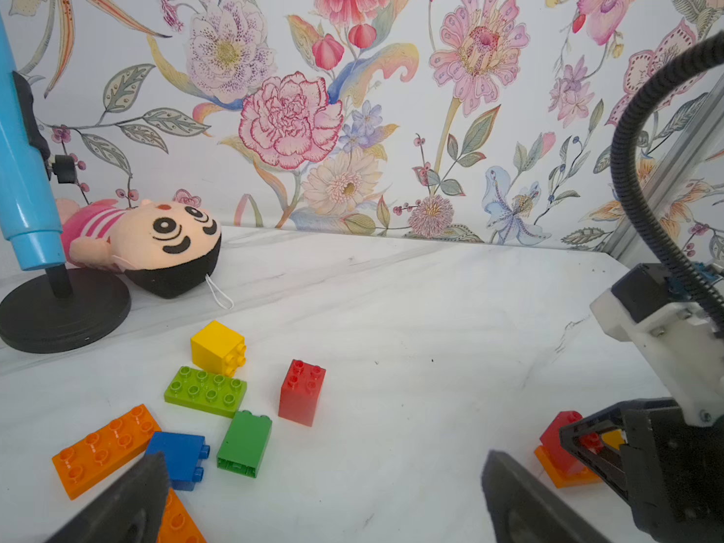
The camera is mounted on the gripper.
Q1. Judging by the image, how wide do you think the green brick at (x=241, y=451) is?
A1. Looks like 32 mm.

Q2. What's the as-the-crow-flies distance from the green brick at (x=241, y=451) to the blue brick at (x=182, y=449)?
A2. Approximately 42 mm.

